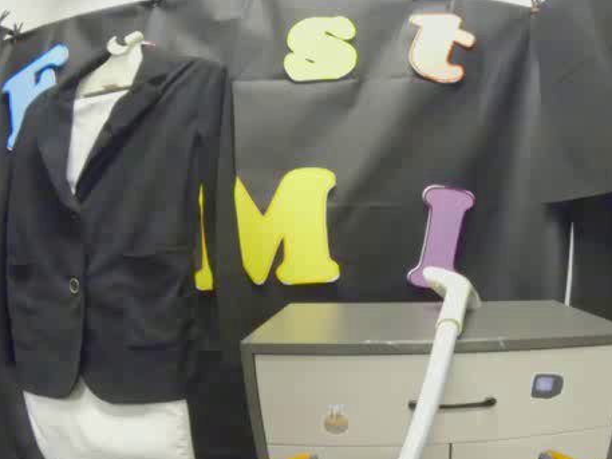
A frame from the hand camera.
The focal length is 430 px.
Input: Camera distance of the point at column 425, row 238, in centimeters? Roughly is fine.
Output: 105 cm
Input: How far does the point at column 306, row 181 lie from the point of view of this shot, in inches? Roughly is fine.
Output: 43 in
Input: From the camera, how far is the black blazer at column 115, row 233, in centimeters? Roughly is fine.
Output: 62 cm
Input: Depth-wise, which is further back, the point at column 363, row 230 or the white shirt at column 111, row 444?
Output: The point at column 363, row 230
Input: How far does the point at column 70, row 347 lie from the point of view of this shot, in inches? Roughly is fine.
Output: 23 in
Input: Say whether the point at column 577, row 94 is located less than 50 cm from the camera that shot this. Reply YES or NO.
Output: NO
